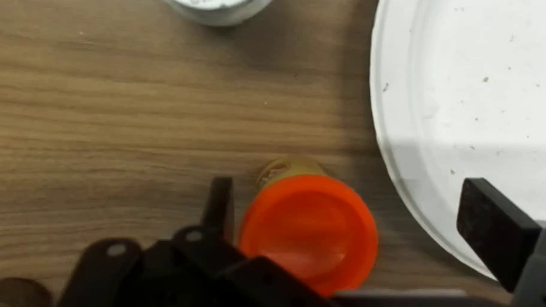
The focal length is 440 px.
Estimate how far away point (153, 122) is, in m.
0.201
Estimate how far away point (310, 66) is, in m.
0.198
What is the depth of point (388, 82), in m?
0.181
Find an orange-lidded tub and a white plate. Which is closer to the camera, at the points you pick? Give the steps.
Orange-lidded tub: at (309, 232), depth: about 15.8 cm
White plate: at (527, 65), depth: about 20.2 cm
Depths: 15.8 < 20.2
Closer to the camera: orange-lidded tub
